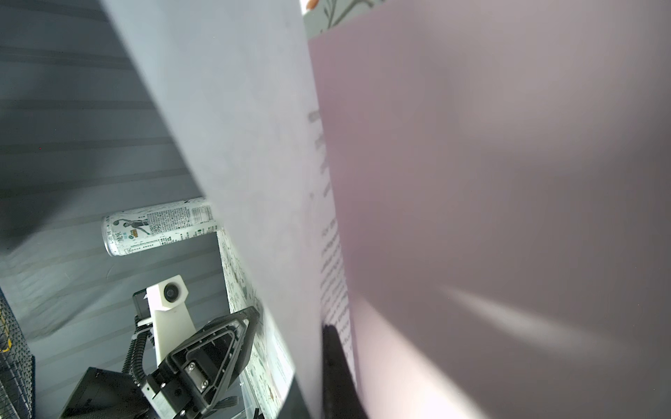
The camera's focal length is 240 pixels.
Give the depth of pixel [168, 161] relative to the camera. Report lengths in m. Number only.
0.443
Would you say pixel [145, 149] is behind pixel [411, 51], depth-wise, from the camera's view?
yes
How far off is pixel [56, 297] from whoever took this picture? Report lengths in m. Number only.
0.401
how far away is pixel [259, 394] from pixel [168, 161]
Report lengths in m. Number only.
0.429
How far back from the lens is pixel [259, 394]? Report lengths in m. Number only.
0.419
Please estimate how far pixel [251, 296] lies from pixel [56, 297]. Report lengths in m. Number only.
0.368
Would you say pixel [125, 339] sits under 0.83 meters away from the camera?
yes
